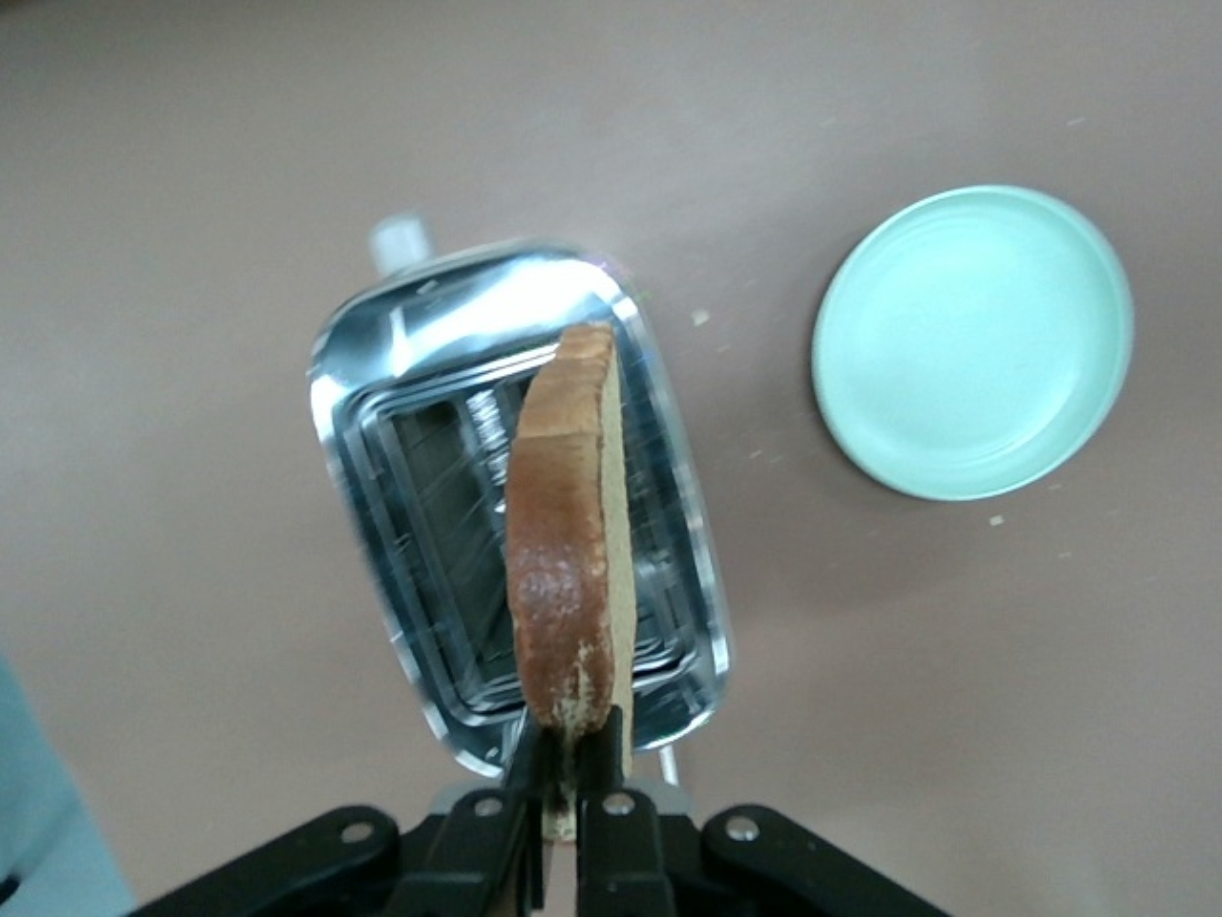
Determine the physical width of the blue plate. -> 0.204m.
From the camera, how far is the blue plate? -> 0.486m.
Need depth of the bread slice from the camera. -> 0.139m.
